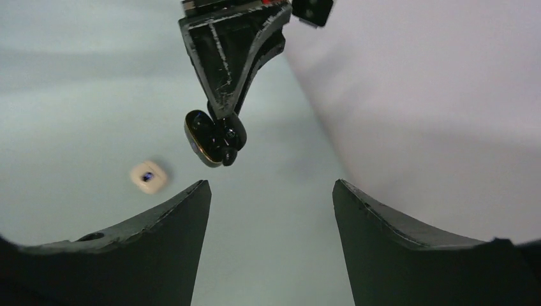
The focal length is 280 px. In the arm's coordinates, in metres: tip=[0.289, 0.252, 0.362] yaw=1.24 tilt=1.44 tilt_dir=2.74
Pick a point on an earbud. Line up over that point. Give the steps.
Earbud: pixel (217, 135)
Going straight down, the gripper lands at: (165, 269)
Offset right in the picture ≈ -0.015 m (measured parallel to the ground, though from here the point appears right of the landing spot)
Offset up in the picture ≈ 0.074 m
Picture right, in the arm's axes = (cos(yaw), sin(yaw)) = (cos(1.24), sin(1.24)) = (0.325, 0.946)
Picture up, in the arm's axes = (-sin(yaw), cos(yaw)) = (-0.946, 0.325)
Move = offset right × picture right + offset up × picture up = -0.015 × (0.325, 0.946) + 0.074 × (-0.946, 0.325) = (-0.075, 0.010) m
New position = tip + move = (0.289, 0.252) + (-0.075, 0.010) = (0.214, 0.262) m
Length of the move = √((-0.075)² + 0.010²) = 0.076 m
Lined up to begin with (within 0.02 m)? 0.076 ≥ 0.02, so no
